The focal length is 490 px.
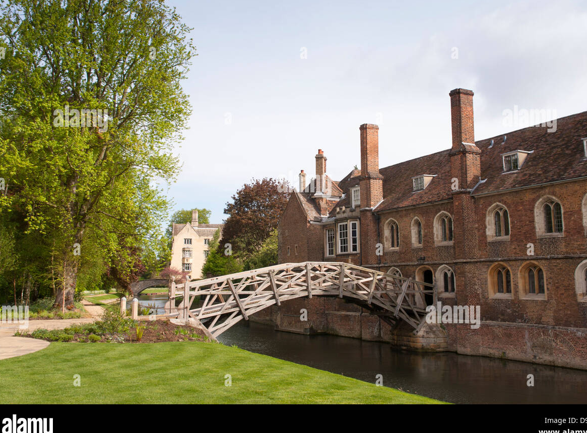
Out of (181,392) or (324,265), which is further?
(324,265)

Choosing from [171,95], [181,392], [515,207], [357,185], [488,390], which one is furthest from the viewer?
[357,185]

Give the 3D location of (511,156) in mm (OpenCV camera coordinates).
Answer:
(10717, -2964, 24080)

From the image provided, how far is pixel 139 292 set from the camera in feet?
226

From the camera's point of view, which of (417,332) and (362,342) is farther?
(362,342)

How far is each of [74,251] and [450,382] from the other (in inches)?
720

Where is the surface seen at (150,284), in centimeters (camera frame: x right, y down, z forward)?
(-1707, 811, 5985)

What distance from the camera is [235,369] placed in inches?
487

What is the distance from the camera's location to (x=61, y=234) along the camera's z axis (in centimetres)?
2566

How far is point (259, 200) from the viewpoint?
55.2 meters

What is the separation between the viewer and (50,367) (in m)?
11.4

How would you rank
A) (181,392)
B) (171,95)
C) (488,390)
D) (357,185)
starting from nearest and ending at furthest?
(181,392), (488,390), (171,95), (357,185)

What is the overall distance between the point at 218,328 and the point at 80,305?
1191 cm

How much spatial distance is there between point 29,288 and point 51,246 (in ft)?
17.1

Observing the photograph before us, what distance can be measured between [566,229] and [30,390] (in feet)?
64.5

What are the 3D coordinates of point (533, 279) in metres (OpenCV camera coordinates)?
(10.73, 2.80, 21.91)

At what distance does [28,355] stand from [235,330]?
27.1 meters

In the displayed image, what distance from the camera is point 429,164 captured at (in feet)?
101

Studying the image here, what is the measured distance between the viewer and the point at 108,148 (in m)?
26.6

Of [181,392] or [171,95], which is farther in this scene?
[171,95]

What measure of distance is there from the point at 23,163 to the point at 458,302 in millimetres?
21528

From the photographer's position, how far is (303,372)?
1295 cm

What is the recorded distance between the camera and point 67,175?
84.9 feet
